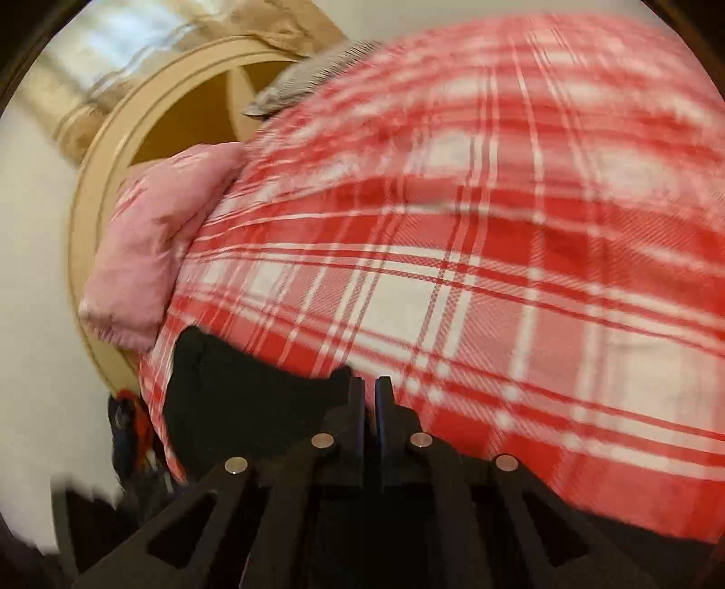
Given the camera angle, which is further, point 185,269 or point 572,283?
point 185,269

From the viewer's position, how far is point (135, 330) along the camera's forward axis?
0.429m

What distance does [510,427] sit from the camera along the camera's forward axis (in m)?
0.110

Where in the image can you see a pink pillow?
[154,245]

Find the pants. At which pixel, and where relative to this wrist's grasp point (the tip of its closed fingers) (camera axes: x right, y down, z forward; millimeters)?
(236, 399), offset (-104, 33, 67)

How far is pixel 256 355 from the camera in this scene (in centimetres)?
22.8

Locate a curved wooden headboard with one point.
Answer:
(118, 150)

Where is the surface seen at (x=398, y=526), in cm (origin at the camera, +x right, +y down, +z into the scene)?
(1.5, 9.8, 9.9)

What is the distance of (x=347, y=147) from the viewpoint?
32.2 cm

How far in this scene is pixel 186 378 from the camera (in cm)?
25.1

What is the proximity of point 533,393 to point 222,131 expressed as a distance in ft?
3.892

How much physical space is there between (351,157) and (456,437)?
1.022 feet

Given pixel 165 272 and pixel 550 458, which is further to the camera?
pixel 165 272

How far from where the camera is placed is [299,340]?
20.6cm

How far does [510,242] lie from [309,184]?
266 mm

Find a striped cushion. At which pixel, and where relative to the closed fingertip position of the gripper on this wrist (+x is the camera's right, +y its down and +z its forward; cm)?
(308, 77), offset (-20.3, -87.3, 58.9)

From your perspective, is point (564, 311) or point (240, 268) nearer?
point (564, 311)

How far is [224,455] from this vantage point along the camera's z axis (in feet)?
0.591

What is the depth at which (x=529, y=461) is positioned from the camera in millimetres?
98

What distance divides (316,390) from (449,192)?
0.170 meters

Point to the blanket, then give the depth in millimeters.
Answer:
(499, 272), 146 millimeters

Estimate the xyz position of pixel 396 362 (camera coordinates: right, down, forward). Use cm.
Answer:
(1.8, 2.9, 15.6)
